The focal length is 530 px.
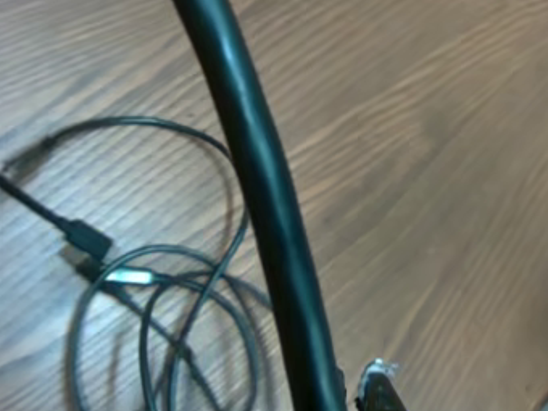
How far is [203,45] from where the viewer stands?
6.5cm

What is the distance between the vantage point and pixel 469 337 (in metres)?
0.441

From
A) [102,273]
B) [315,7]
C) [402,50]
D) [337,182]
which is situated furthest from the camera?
[402,50]

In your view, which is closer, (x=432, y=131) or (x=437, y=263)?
(x=437, y=263)

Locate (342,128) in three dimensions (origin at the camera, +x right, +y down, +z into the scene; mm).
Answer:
(60, -66, 445)

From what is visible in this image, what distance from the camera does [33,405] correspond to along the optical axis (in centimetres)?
31.1

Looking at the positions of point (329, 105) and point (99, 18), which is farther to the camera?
point (329, 105)

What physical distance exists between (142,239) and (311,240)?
123 millimetres

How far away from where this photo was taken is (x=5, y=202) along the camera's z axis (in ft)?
1.095

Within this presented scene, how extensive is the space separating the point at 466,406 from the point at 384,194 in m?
0.194

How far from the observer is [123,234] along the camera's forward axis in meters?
0.354

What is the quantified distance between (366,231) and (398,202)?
1.80 inches

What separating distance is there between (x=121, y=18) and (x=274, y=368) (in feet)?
0.883

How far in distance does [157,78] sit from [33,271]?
154mm

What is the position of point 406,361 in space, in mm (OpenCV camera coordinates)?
(108, 126, 410)

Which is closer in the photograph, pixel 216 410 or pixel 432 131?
pixel 216 410

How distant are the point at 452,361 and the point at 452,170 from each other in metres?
0.179

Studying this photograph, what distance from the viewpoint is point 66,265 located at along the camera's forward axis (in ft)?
1.104

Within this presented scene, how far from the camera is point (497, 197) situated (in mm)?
501

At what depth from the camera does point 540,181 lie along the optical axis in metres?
0.535

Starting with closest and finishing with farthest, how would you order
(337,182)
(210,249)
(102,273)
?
(102,273), (210,249), (337,182)

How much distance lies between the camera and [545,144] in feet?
1.821

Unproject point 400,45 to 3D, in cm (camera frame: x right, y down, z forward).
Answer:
(12.4, -15.6, 50.0)
